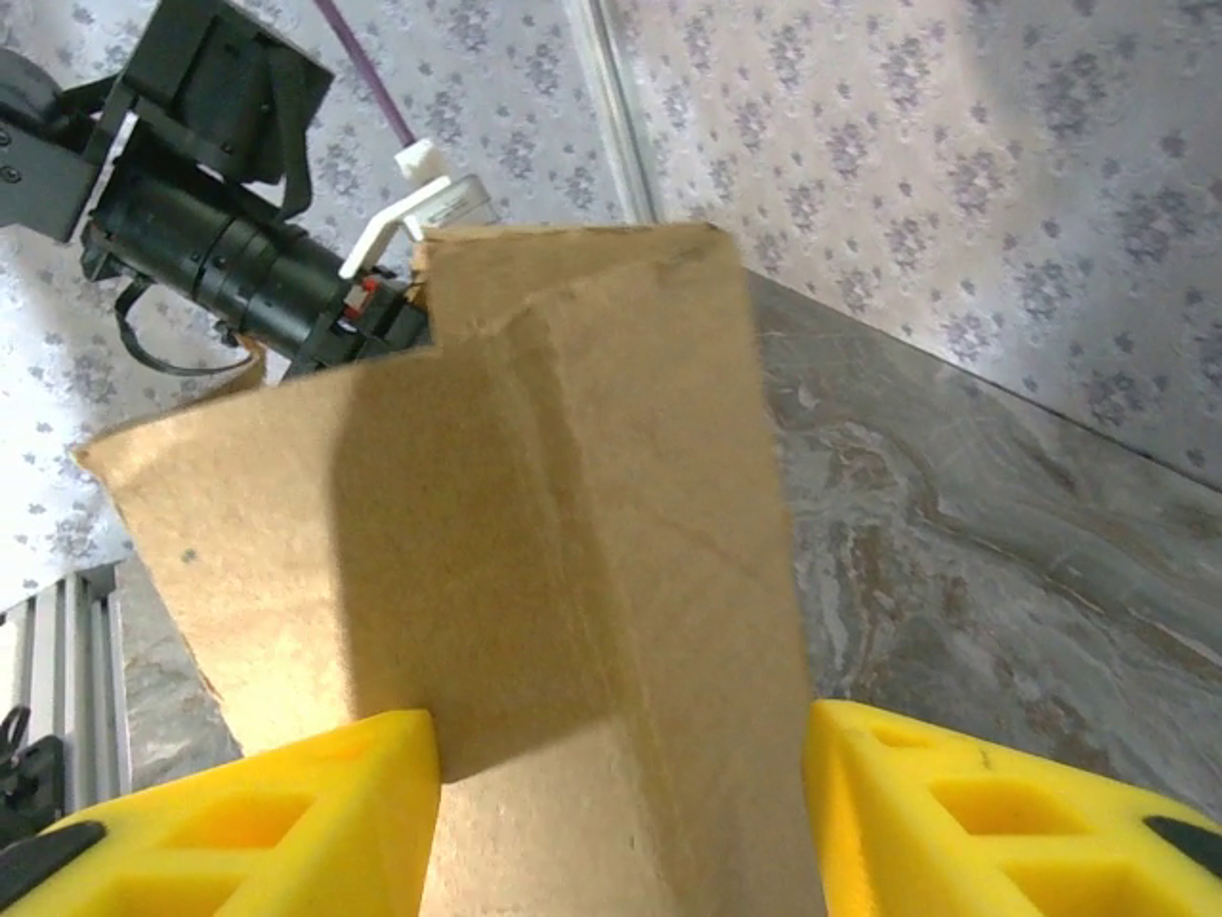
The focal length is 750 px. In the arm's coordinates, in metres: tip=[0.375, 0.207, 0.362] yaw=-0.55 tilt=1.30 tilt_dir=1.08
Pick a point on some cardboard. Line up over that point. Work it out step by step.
Cardboard: pixel (516, 530)
Spot straight below the gripper: (622, 741)
Offset right in the picture ~ -0.006 m
Offset up in the picture ~ 0.013 m
Picture right, in the arm's axes = (cos(yaw), sin(yaw)) = (cos(-0.55), sin(-0.55)) = (0.853, -0.523)
Picture up, in the arm's axes = (-sin(yaw), cos(yaw)) = (0.523, 0.853)
Move = offset right * picture right + offset up * picture up = -0.006 * (0.853, -0.523) + 0.013 * (0.523, 0.853) = (0.002, 0.014) m
Target = tip + move = (0.375, 0.207) + (0.002, 0.014) = (0.377, 0.221) m
Distance to move = sqrt(0.002**2 + 0.014**2) = 0.014 m
Lined up before the move (within 0.02 m)? 0.014 < 0.02, so yes
